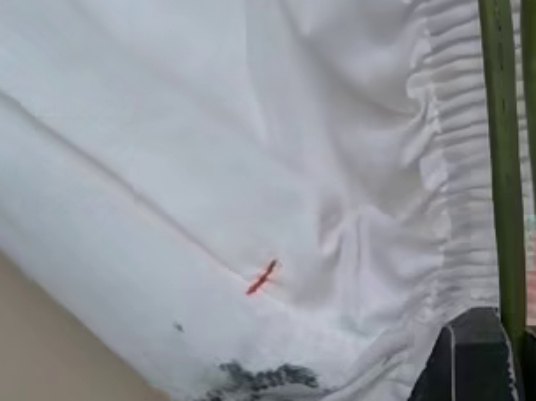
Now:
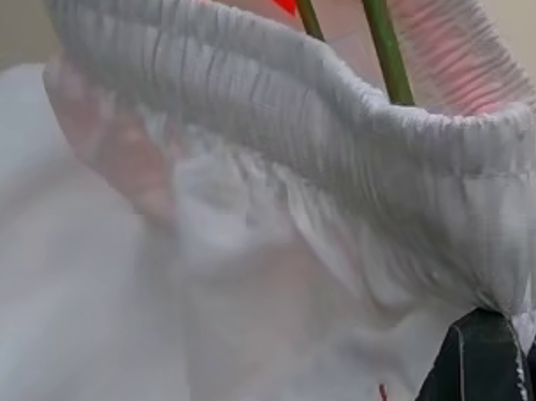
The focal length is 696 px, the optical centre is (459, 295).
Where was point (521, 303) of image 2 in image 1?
moved
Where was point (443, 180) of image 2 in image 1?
moved
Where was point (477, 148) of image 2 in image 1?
moved
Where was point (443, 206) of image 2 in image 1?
moved
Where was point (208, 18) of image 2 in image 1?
out of view
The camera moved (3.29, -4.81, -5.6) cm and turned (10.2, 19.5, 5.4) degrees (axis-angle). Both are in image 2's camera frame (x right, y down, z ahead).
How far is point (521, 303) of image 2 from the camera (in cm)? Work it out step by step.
In image 1: it moved, so can't triangulate
Depth by eye ≈ 8.6 cm
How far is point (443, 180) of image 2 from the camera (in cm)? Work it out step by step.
In image 1: it moved, so can't triangulate
Depth by eye ≈ 8.2 cm
